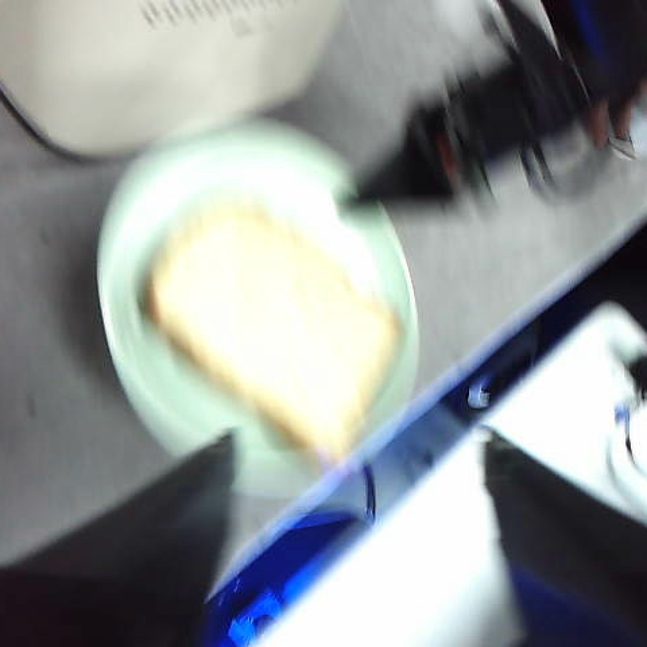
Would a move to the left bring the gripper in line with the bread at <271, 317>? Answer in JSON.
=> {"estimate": true}
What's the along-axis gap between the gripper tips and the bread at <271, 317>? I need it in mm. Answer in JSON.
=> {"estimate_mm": 186}
